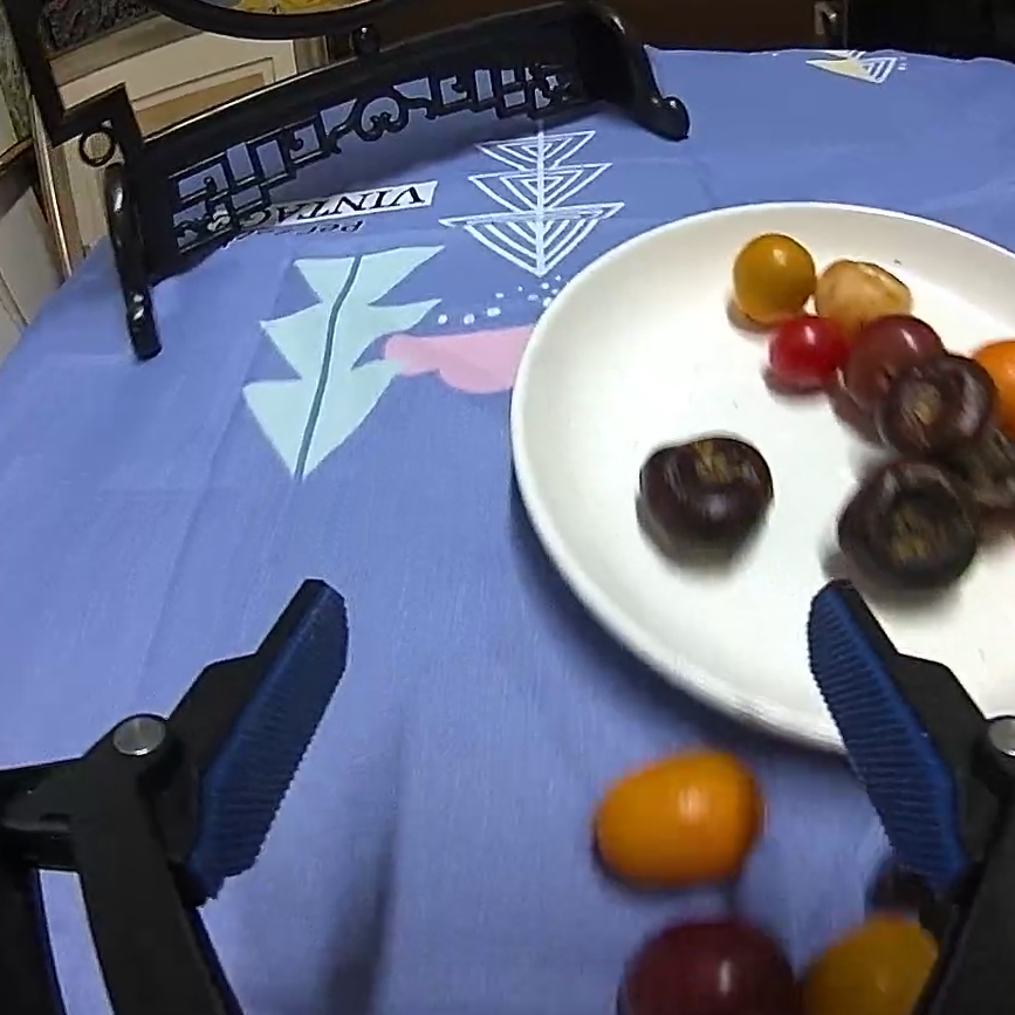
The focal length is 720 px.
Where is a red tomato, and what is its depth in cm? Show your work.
Position in the image: (807, 347)
Endpoints: (807, 315), (807, 393)
Size in pixels = 393 - 315 = 78 px
Actual size: about 3.0 cm
Depth = focal length * actual size / size in pixels = 720 * 3.0 / 78 = 27.7 cm
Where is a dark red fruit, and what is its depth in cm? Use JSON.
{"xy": [707, 981], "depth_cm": 11.1}
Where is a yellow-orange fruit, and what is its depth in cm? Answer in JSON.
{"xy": [678, 817], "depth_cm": 14.1}
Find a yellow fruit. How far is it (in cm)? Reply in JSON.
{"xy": [866, 982], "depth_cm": 10.5}
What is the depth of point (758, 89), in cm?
53.9
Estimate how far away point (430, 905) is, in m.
0.152
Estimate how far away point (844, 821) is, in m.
0.160
